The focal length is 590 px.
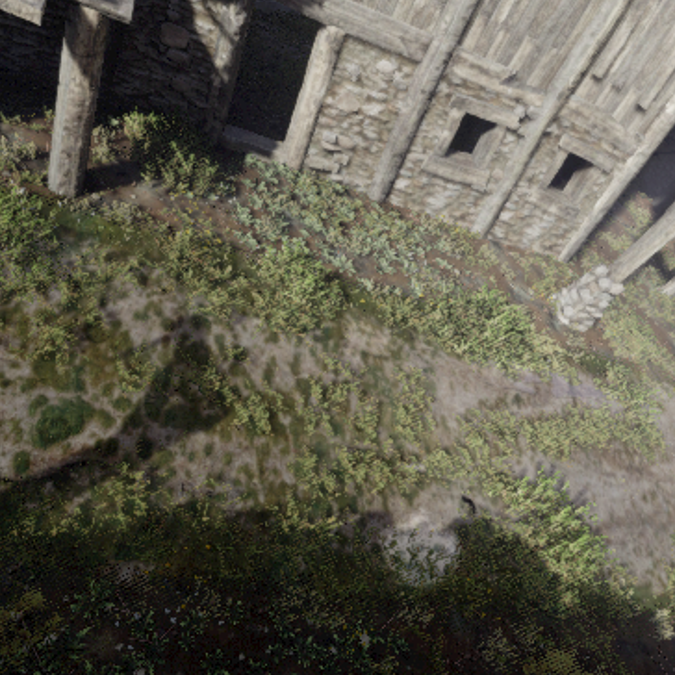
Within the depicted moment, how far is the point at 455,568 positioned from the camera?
7229 mm

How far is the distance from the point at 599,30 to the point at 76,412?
979 cm

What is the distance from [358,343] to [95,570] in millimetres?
4686

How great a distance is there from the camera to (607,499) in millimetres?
9187

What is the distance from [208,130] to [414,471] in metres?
6.62

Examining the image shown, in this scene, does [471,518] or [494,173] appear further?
[494,173]

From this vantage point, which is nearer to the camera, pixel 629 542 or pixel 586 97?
pixel 629 542

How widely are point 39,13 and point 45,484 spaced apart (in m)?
4.54

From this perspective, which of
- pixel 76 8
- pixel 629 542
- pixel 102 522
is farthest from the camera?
pixel 629 542

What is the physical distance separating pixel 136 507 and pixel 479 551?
4.25m

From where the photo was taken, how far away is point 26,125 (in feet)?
28.9

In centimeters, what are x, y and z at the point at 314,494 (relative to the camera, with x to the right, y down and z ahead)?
(-27, 189, 694)

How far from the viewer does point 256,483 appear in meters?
6.73

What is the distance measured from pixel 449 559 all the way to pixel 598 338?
719 centimetres

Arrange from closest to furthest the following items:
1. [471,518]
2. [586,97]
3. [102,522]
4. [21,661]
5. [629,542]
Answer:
[21,661], [102,522], [471,518], [629,542], [586,97]

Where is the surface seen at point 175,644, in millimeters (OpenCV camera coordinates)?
(-1547, 2957, 5517)

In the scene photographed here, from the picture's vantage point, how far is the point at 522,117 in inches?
428

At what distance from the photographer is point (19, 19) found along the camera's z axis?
8916mm

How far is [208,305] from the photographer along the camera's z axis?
312 inches

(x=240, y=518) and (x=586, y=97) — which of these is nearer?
(x=240, y=518)

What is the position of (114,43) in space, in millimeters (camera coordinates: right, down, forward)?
(-3246, -4240, 9230)

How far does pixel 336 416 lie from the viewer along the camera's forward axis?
787 cm

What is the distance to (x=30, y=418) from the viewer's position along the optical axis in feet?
20.1
